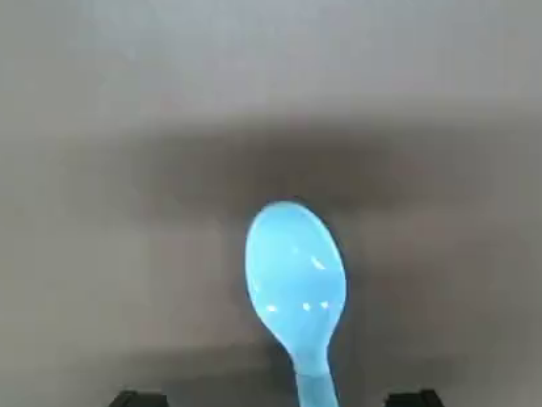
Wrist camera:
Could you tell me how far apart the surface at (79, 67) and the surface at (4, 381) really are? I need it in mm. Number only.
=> 119
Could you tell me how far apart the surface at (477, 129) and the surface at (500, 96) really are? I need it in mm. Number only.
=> 12
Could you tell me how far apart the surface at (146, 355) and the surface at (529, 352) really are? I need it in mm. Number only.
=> 137
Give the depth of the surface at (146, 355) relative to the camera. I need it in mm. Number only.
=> 183
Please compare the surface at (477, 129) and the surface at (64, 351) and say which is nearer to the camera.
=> surface at (477, 129)
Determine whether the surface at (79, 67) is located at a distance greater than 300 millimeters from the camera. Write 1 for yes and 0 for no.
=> 0
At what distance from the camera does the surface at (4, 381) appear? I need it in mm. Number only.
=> 191
